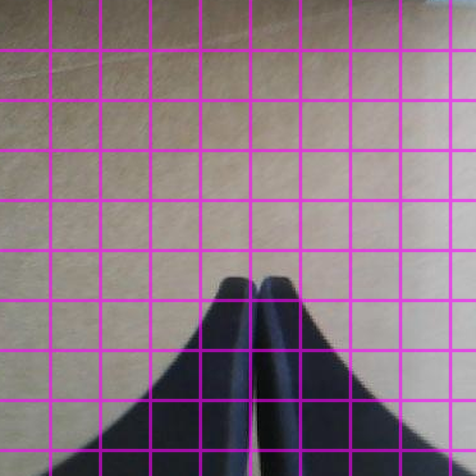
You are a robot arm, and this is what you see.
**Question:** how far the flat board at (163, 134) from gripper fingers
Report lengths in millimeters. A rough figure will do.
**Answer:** ~219 millimeters.

